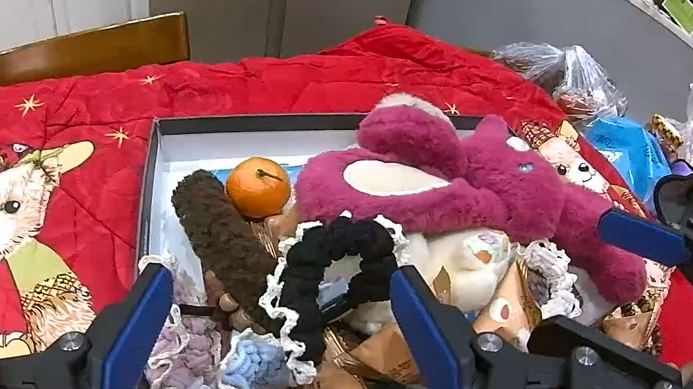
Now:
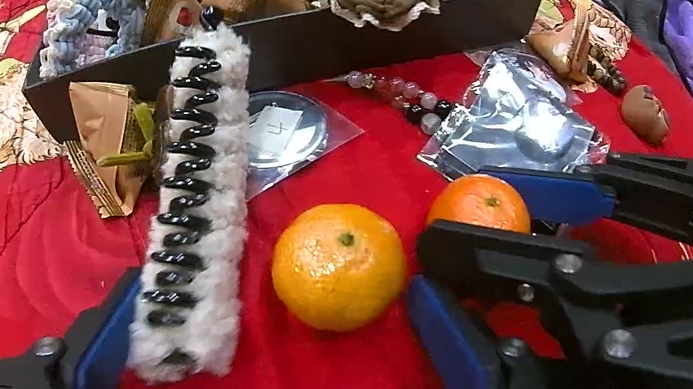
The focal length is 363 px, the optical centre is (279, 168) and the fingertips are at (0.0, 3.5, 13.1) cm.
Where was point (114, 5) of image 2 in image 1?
[263, 374]
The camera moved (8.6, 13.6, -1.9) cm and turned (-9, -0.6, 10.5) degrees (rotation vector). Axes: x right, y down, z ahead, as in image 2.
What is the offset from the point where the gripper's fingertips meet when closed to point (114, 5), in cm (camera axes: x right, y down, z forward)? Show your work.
In image 1: (263, 374)
Lens distortion: too large to triangulate
Depth: about 14.4 cm
Right of the camera: about -7.7 cm
Down from the camera: about -7.6 cm
From the fingertips = (right, down, depth) - fingertips = (-7.7, -7.6, 14.4) - (0.0, 3.5, 13.1) = (-7.7, -11.1, 1.3) cm
Would the fingertips close on that exact spot? no
